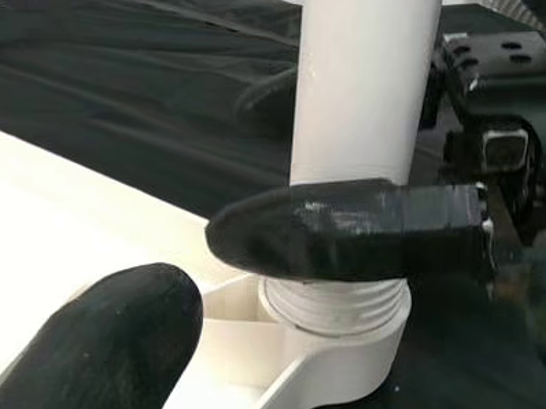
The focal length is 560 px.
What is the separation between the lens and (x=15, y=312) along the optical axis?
217mm

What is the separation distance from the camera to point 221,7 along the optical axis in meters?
0.607

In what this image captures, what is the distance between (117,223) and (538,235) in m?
0.174

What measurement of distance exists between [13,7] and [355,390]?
51.1 centimetres

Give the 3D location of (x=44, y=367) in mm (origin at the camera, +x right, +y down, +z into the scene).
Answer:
(-26, 19, 65)

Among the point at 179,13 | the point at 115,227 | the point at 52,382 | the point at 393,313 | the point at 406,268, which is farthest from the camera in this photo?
the point at 179,13

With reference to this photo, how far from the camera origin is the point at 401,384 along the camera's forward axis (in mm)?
200

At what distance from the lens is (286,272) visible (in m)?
0.125

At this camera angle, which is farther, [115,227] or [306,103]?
[115,227]

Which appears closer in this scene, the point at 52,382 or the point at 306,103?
the point at 52,382

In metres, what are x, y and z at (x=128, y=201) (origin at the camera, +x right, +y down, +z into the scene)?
(-0.061, -0.001, 0.242)

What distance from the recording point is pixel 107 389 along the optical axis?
0.218 ft

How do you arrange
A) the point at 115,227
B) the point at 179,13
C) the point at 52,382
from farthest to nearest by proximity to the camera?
the point at 179,13
the point at 115,227
the point at 52,382

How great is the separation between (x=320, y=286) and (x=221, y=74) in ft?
1.017

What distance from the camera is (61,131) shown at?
1.165ft

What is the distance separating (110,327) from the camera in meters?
0.073

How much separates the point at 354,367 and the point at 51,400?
128 mm

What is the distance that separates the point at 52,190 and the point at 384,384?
0.174 metres

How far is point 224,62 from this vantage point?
1.524 feet

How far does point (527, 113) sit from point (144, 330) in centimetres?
10.6

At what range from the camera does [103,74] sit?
1.427 feet

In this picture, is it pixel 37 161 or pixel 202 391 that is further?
pixel 37 161

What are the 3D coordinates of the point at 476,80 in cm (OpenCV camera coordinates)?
(5.1, -3.1, 13.7)
